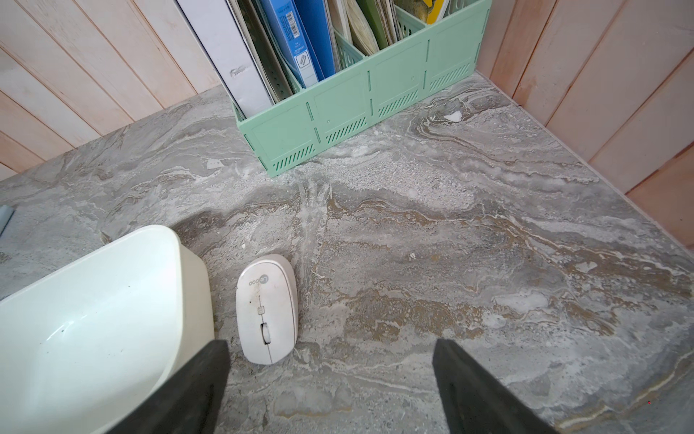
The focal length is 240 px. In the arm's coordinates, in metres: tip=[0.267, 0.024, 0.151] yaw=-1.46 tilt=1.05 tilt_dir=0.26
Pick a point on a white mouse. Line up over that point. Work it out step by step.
White mouse: pixel (267, 309)
Where the gripper would land: (375, 367)
Gap right in the picture ≈ -0.095 m
Gap up in the picture ≈ 0.044 m
Picture right, in the arm's axes = (cos(yaw), sin(yaw)) = (cos(-1.46), sin(-1.46)) = (0.111, -0.994)
Picture up, in the arm's axes = (-sin(yaw), cos(yaw)) = (0.994, 0.111)
Move = gap right * picture right + gap up * picture up = -0.095 * (0.111, -0.994) + 0.044 * (0.994, 0.111) = (0.033, 0.099) m
Goal = tip + move = (0.267, 0.024) + (0.033, 0.099) = (0.300, 0.123) m
Distance to move = sqrt(0.033^2 + 0.099^2) = 0.104 m
Already lined up (within 0.02 m)? 0.104 >= 0.02, so no
